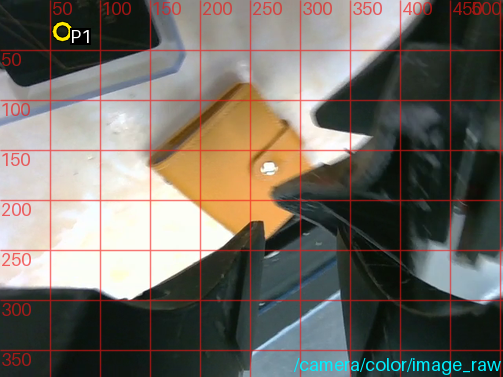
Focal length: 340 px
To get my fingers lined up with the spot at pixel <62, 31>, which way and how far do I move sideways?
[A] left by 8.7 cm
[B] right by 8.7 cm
[A]
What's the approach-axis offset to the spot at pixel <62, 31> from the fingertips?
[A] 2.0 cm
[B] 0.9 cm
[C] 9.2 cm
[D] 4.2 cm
[D]
